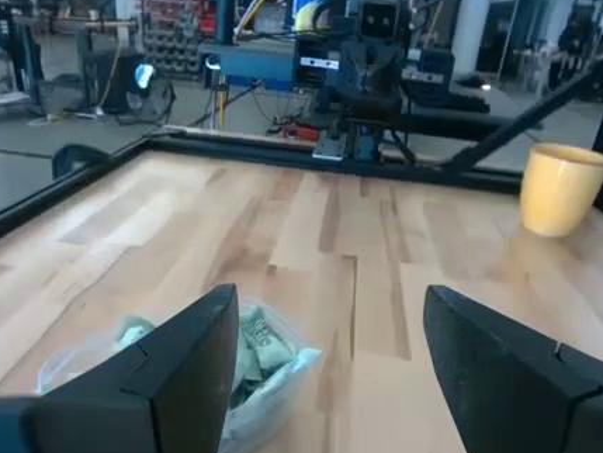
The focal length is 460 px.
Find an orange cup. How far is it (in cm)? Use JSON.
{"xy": [564, 169], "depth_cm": 55.3}
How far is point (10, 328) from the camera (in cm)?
36.1
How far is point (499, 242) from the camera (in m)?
0.555
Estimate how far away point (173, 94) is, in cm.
324.4
